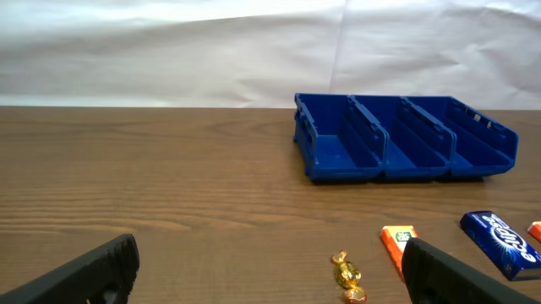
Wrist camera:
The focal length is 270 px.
If someone meant to list the orange pack and the blue bar from right to left but mistakenly went left to right, which would they name first, the blue bar or the orange pack?

The orange pack.

Which direction, right or left from the camera's perspective, does the blue bar travel if someone pushes it directly away from the gold candy seen at (347, 277)?

Right.

If you ran np.fliplr on the photo, which side would the orange pack appear on, left or right?

Left.

